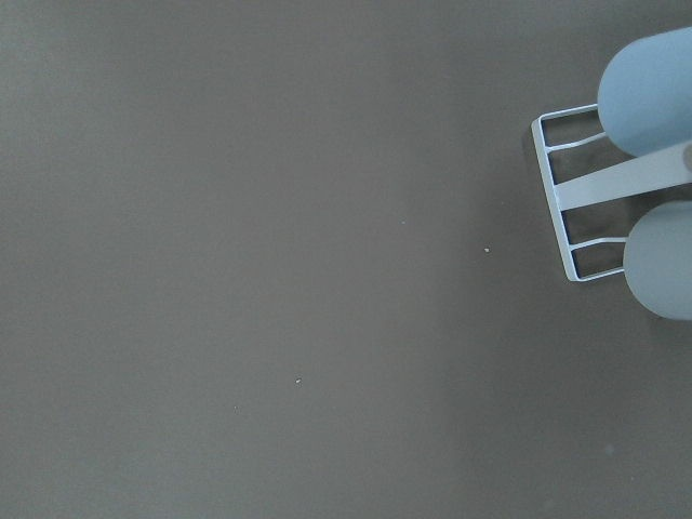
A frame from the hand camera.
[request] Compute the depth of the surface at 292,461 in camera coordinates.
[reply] 0.415 meters
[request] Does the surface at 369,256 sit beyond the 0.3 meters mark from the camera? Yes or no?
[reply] yes
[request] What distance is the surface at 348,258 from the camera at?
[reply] 0.426 meters
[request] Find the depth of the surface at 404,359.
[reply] 0.428 meters
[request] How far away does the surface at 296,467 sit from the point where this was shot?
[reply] 0.414 meters
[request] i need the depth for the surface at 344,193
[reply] 0.427 meters
